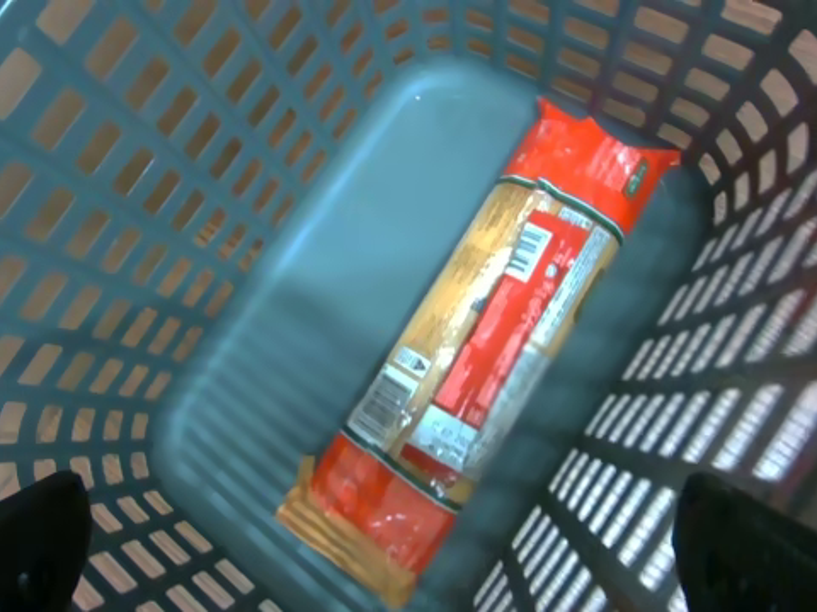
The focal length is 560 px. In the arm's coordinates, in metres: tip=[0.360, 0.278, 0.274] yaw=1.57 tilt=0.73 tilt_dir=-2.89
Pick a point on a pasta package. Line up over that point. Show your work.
Pasta package: at (377, 498)
Spot straight below the gripper: (456, 465)
Offset right in the picture ≈ -0.045 m
Offset up in the picture ≈ -0.019 m
Picture right, in the arm's axes = (cos(yaw), sin(yaw)) = (cos(1.57), sin(1.57)) = (0.001, 1.000)
Picture up, in the arm's axes = (-sin(yaw), cos(yaw)) = (-1.000, 0.001)
Move = offset right × picture right + offset up × picture up = -0.045 × (0.001, 1.000) + (-0.019) × (-1.000, 0.001) = (0.019, -0.045) m
Goal = tip + move = (0.360, 0.278) + (0.019, -0.045) = (0.379, 0.233) m
Length of the move = √(0.019² + (-0.045)²) = 0.049 m
Already lined up (within 0.02 m)? 0.049 ≥ 0.02, so no
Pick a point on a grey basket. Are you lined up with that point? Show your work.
Grey basket: at (157, 186)
Spot straight below the gripper: (456, 465)
Offset right in the picture ≈ -0.139 m
Offset up in the picture ≈ 0.136 m
Picture right, in the arm's axes = (cos(yaw), sin(yaw)) = (cos(1.57), sin(1.57)) = (0.001, 1.000)
Picture up, in the arm's axes = (-sin(yaw), cos(yaw)) = (-1.000, 0.001)
Move = offset right × picture right + offset up × picture up = -0.139 × (0.001, 1.000) + 0.136 × (-1.000, 0.001) = (-0.136, -0.139) m
Goal = tip + move = (0.360, 0.278) + (-0.136, -0.139) = (0.224, 0.139) m
Length of the move = √((-0.136)² + (-0.139)²) = 0.194 m
Lined up (within 0.02 m)? 0.194 ≥ 0.02, so no
